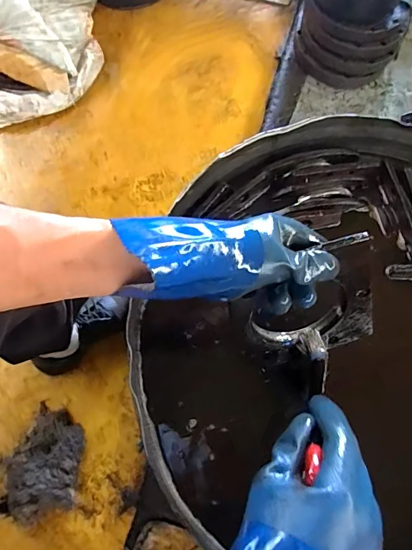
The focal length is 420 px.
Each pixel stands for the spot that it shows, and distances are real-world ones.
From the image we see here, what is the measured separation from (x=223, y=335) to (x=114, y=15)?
1.099m

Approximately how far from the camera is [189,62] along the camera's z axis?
3.795ft

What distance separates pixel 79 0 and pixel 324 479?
1.255 meters

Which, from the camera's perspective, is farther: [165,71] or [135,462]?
[165,71]

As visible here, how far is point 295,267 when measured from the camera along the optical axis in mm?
364

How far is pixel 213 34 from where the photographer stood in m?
1.194

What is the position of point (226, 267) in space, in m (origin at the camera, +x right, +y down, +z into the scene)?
(0.018, -0.007, 0.341)

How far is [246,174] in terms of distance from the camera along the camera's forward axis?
0.608m

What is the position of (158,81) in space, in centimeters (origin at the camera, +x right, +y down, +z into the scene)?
(-12.6, -53.3, 114.6)

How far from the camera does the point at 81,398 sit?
0.861 m

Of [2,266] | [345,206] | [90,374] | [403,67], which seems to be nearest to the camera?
[2,266]

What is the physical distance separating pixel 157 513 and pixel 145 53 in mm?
1124

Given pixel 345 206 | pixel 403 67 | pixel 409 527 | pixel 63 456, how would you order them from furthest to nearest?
pixel 403 67
pixel 63 456
pixel 345 206
pixel 409 527

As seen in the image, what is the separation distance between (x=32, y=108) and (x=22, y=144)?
9.3cm

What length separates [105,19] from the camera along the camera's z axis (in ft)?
3.929

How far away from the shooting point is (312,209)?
1.820 feet

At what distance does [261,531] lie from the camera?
10.94 inches

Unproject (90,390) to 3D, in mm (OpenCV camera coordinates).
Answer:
(-233, 236, 867)

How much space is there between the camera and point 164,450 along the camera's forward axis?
0.480 m

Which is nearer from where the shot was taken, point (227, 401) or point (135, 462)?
point (227, 401)

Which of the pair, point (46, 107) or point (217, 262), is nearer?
point (217, 262)

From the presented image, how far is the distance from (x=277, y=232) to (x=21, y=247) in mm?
217

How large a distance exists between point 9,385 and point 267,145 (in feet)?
2.371
